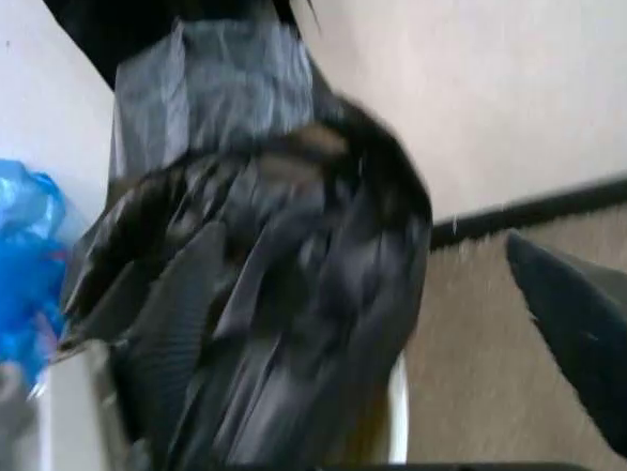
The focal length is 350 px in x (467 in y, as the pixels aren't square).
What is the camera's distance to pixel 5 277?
559mm

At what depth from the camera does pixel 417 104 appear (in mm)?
457

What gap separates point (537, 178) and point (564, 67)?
0.480 ft

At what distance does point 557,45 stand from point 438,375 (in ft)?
1.203

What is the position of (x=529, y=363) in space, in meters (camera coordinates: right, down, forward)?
(0.310, 0.138, 0.495)

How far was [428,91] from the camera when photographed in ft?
1.454

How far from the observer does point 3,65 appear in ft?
1.501

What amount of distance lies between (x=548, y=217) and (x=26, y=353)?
88.8 centimetres

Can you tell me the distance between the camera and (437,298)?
0.588m

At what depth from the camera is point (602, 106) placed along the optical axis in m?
0.436

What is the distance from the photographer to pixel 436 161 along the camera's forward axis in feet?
1.692

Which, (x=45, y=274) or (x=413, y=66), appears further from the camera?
(x=45, y=274)

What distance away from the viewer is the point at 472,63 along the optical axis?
0.414 m

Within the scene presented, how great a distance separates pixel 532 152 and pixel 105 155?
651 mm

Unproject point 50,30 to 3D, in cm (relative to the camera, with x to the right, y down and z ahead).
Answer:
(-32.0, -18.7, 42.3)

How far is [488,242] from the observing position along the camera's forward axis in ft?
1.930

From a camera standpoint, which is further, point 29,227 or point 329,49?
point 29,227

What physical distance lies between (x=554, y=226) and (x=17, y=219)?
880mm

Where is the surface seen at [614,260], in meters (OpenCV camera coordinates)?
(0.449, 0.028, 0.508)

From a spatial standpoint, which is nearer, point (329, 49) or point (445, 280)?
point (329, 49)

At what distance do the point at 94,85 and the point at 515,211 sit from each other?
2.113 feet
